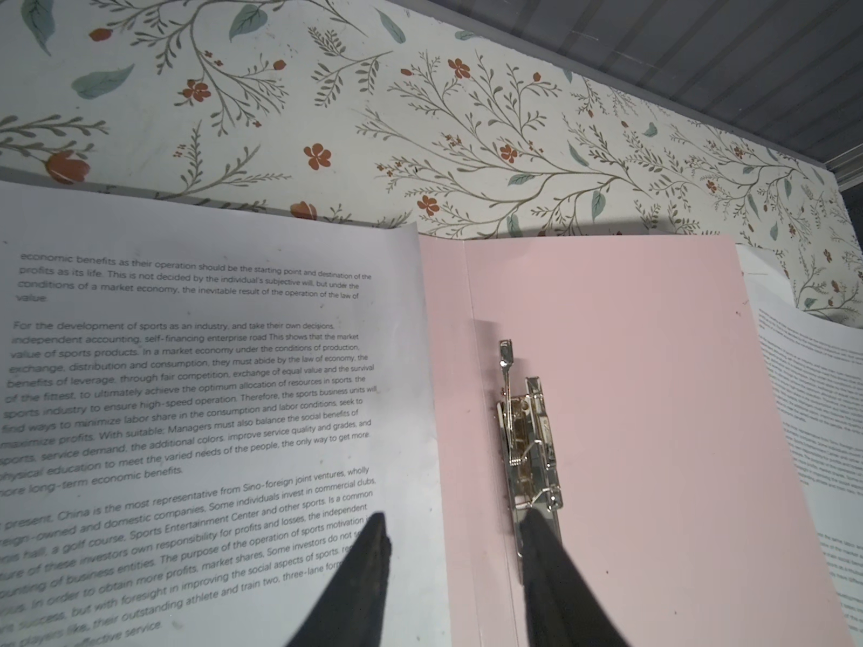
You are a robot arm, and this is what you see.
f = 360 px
Operator: In the approach direction, what's the distance between the fingertips and the raised silver metal clip @ (529, 442)? Use meters. Roughly is fine.
Robot: 0.10 metres
Operator: Which way is the raised silver metal clip @ (529, 442), left or right of the gripper jaws?
Robot: right
